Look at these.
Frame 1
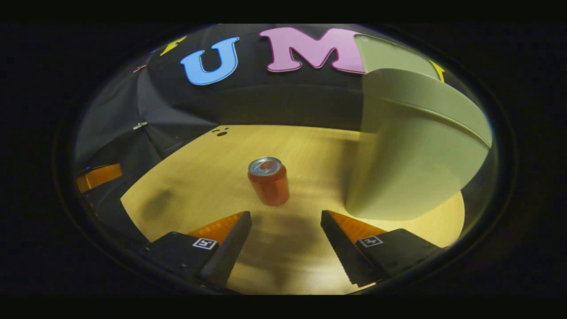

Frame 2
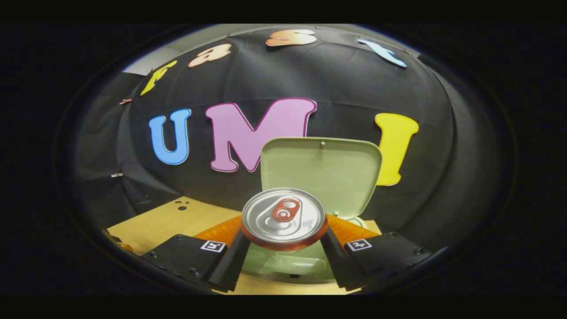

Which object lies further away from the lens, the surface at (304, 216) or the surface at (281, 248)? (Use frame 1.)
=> the surface at (304, 216)
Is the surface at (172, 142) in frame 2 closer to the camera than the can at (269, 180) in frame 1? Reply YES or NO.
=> NO
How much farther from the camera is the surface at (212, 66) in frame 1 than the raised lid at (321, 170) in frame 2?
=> 164 mm
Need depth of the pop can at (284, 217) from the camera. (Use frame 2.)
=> 90 mm
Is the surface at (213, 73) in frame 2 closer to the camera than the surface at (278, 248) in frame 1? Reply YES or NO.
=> NO
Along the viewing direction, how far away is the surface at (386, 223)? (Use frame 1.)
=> 193 mm
